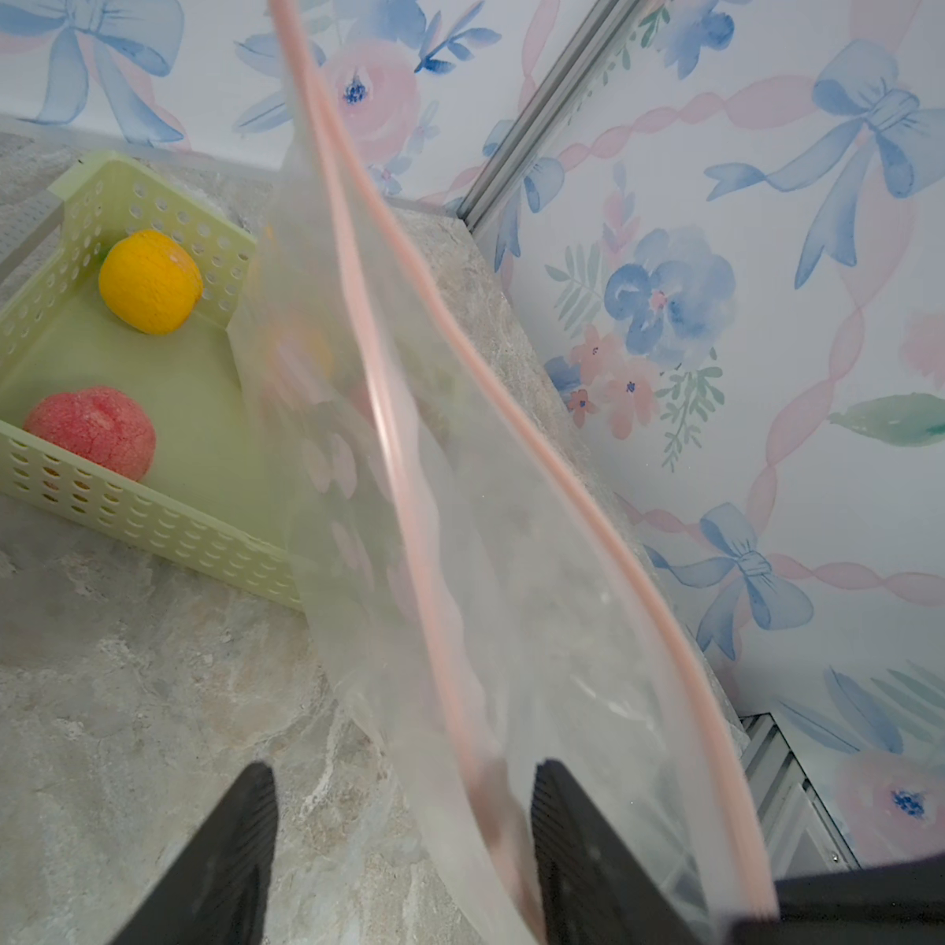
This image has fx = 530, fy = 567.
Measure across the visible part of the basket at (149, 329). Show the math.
True span ≈ 21.8 cm
Opposite edges: (73, 521), (200, 202)
Span in the image = sqrt((200 - 73)^2 + (521 - 202)^2) = 343 px
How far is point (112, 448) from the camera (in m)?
0.283
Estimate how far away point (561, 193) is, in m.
0.682
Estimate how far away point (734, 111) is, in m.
0.538
